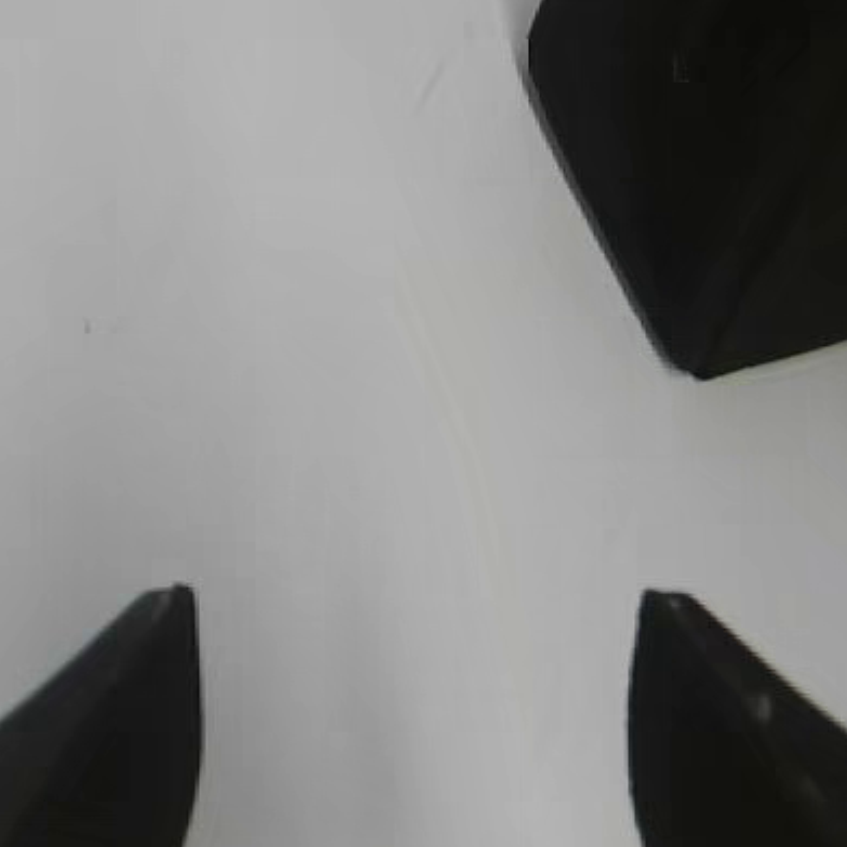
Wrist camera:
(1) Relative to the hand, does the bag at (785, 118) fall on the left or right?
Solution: right
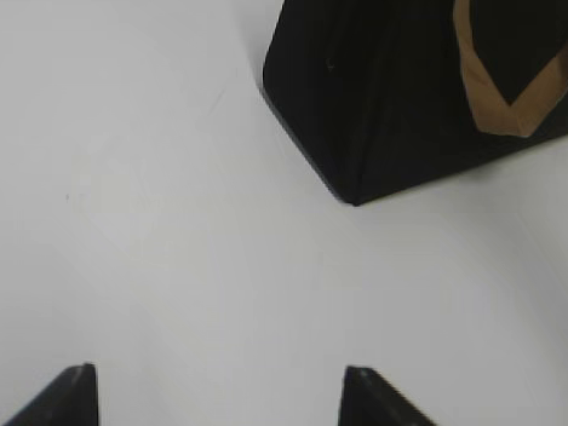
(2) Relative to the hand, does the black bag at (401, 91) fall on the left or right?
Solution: right
